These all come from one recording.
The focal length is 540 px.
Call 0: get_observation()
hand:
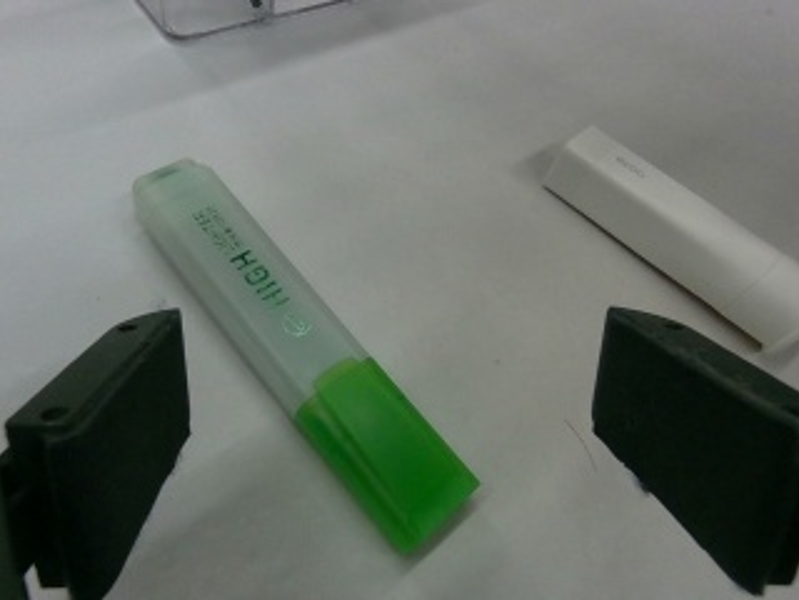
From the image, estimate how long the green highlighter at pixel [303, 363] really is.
About 12 cm.

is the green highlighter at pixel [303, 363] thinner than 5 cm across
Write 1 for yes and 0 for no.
1

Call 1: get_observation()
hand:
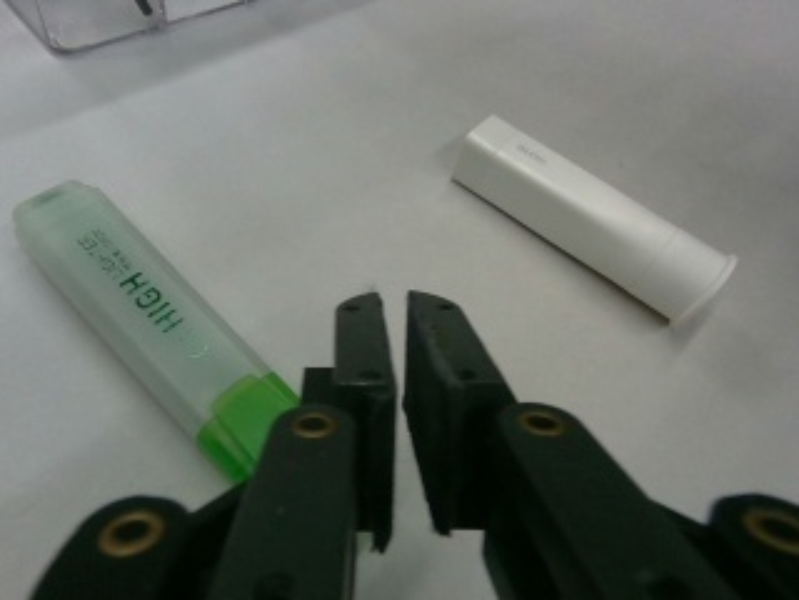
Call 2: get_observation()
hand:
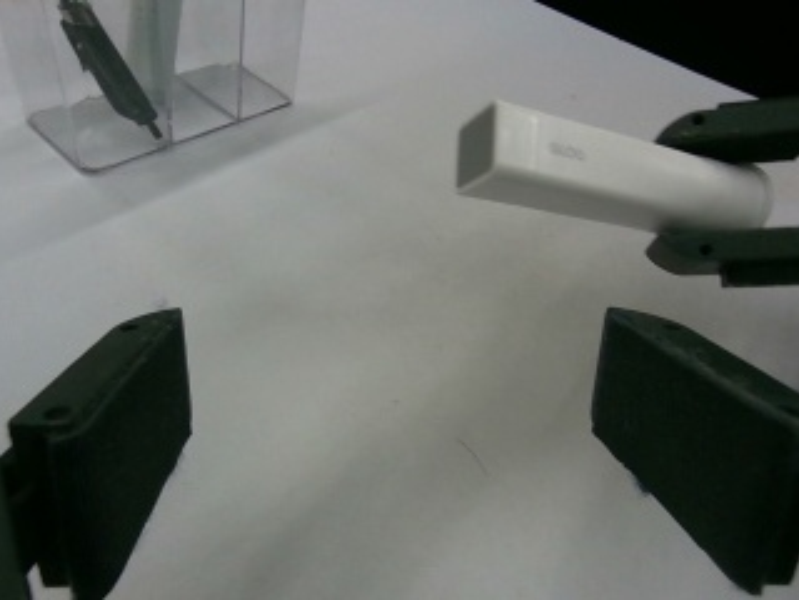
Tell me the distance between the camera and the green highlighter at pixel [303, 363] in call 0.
I'd say 13 cm.

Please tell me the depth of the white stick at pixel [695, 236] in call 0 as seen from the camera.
I'd estimate 16 cm.

